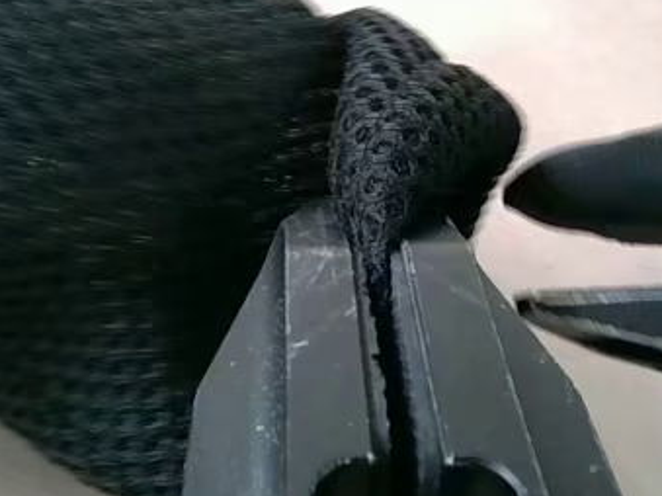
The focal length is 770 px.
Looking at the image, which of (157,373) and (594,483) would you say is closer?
(594,483)

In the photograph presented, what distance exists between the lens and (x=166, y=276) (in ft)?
0.29

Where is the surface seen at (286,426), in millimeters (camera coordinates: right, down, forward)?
(-4, 13, 60)

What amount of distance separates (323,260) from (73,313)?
30mm

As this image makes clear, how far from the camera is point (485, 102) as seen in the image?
3.64 inches

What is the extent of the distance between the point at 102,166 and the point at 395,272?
34 millimetres

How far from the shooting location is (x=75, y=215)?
0.266 ft

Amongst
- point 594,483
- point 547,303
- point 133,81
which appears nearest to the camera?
point 594,483

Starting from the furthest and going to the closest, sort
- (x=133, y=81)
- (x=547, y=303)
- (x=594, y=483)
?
(x=547, y=303), (x=133, y=81), (x=594, y=483)

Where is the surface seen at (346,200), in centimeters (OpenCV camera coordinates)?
(0.2, -0.5, 8.1)

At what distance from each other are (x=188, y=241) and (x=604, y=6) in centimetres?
25.5

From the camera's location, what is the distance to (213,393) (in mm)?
63

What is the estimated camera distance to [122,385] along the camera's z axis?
0.297 feet

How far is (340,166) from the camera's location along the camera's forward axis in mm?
85

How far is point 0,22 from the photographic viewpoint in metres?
0.09

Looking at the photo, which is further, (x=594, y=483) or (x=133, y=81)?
(x=133, y=81)

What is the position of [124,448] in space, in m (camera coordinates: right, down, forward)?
(-0.025, 0.024, 0.094)

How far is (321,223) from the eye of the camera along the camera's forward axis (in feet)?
0.27

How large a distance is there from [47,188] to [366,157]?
0.110ft

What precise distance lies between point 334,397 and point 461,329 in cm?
1.3

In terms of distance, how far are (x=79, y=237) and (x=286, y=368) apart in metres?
0.03

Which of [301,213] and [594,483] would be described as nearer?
[594,483]

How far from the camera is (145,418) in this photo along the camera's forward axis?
0.09 metres
